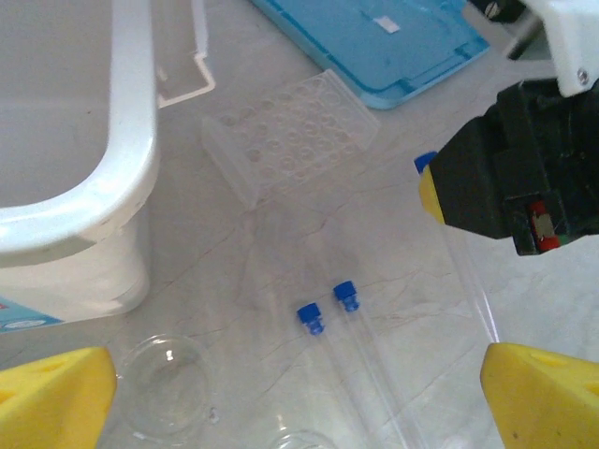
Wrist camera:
A gripper heading camera-right to come level with the blue lid located at (x=389, y=49) halts here. Which error is this, stopped short or overshot?
A: stopped short
B: overshot
Answer: A
If the gripper were directly over the sticker located at (x=17, y=317) but should be over the blue lid located at (x=389, y=49), which way should it shift to correct the error, right or left?
A: left
B: right
Answer: B
If a photographer sorted just the blue lid located at (x=389, y=49) and the sticker located at (x=17, y=317) into near and far layers, would the sticker located at (x=17, y=317) go in the foreground or the background?
A: the foreground
B: the background
Answer: A
In standard image coordinates, where y grows downward, which of the blue lid located at (x=389, y=49) or the sticker located at (x=17, y=317) has the smaller y value?
A: the sticker
B: the blue lid
Answer: B
